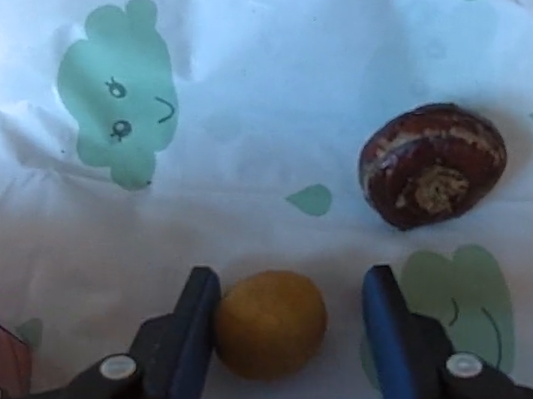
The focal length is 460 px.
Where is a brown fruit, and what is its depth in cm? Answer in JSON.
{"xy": [437, 158], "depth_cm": 11.9}
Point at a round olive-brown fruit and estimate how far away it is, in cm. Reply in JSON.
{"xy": [270, 321], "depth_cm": 9.9}
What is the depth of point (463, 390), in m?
0.068
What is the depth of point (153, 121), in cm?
15.1
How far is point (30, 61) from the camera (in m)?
0.142
